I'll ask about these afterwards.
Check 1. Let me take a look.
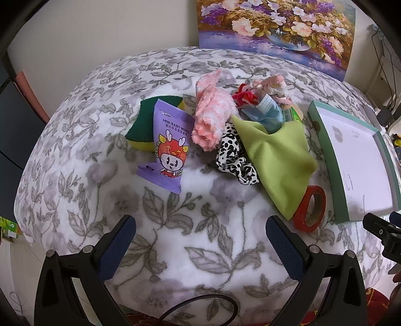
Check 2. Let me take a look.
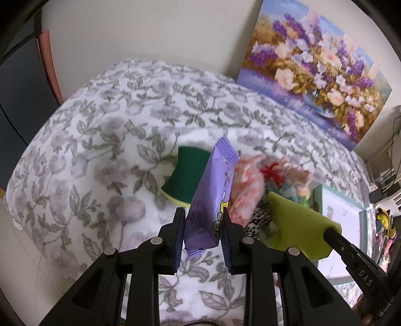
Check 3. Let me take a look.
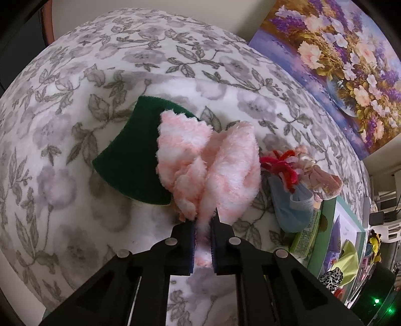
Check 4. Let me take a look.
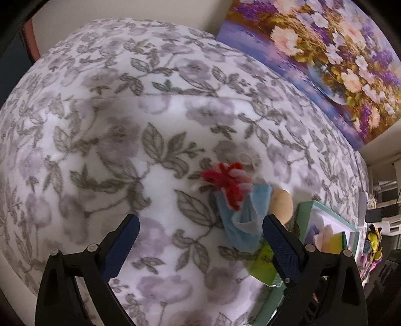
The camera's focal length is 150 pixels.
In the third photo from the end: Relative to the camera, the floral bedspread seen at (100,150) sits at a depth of 26 centimeters.
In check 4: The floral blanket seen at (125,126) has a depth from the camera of 18 centimeters.
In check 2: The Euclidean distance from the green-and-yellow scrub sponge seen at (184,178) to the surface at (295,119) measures 43 centimeters.
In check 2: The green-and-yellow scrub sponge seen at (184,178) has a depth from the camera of 23 centimeters.
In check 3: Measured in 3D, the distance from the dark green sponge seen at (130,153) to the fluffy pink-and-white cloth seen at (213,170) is 7 centimeters.
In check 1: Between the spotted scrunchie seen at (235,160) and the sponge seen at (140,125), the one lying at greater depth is the sponge.
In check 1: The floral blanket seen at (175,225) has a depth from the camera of 17 centimeters.
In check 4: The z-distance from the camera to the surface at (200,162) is 19 centimeters.
